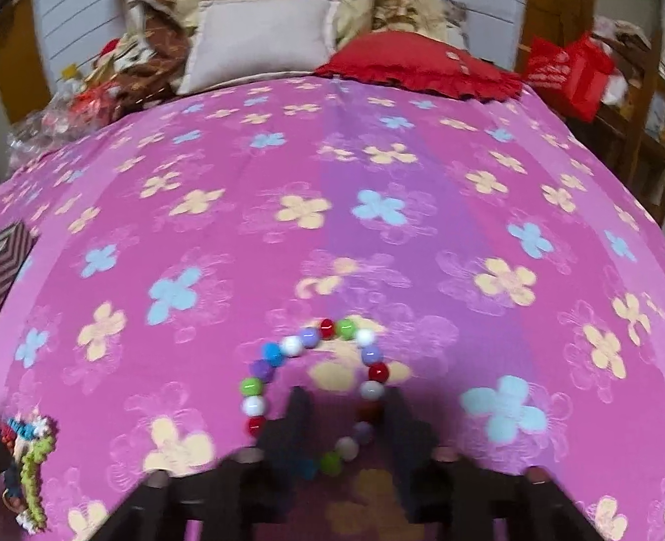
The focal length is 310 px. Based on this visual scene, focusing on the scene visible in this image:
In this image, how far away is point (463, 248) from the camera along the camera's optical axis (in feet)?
0.598

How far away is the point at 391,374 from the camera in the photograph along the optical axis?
0.129 m

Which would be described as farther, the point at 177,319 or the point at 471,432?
the point at 177,319

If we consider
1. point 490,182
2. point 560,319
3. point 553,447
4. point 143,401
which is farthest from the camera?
point 490,182

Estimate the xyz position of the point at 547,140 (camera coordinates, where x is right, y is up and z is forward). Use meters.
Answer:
(0.307, 0.206, 0.340)

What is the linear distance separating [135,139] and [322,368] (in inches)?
18.31

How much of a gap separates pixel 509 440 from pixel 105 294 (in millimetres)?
250

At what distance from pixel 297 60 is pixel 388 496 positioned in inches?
32.47

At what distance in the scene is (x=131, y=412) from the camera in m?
0.116

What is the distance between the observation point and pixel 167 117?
42.5 cm

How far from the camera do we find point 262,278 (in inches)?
6.66

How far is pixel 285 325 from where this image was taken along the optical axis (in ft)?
0.486

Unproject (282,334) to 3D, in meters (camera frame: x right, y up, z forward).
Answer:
(-0.024, -0.030, 0.145)

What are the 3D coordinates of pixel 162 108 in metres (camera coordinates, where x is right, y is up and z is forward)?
(-0.331, 0.335, 0.481)

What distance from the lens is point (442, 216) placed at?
204 mm

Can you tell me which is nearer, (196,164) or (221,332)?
(221,332)

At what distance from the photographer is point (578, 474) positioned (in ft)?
0.280

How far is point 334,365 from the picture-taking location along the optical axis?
133mm

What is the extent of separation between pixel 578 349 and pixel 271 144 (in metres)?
0.306

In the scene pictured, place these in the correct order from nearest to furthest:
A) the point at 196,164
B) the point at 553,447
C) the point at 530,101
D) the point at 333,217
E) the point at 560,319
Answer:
1. the point at 553,447
2. the point at 560,319
3. the point at 333,217
4. the point at 196,164
5. the point at 530,101

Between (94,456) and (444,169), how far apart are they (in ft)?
1.057

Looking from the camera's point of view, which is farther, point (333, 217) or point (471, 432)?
point (333, 217)

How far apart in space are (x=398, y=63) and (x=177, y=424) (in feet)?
1.937
